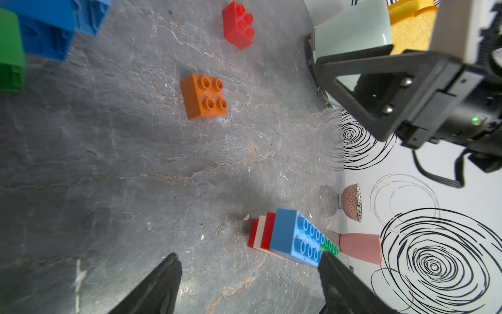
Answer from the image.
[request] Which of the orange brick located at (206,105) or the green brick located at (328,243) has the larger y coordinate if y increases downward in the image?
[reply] the green brick
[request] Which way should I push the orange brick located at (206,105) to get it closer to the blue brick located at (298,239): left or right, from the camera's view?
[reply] right
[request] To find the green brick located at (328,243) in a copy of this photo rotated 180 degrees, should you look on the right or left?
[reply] left
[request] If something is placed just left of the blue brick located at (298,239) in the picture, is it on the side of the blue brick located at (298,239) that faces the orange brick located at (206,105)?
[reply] yes
